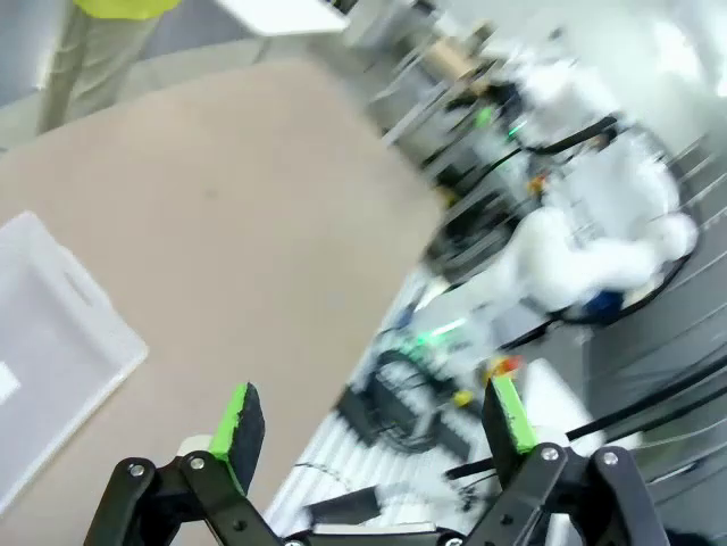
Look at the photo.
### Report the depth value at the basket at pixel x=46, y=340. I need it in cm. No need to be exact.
That's 35 centimetres.

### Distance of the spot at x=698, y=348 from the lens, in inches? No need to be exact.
The depth is 91 inches.

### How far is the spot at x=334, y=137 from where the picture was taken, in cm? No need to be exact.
Maybe 91 centimetres.

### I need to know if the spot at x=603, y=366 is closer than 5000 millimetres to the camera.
Yes

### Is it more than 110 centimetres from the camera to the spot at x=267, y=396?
No

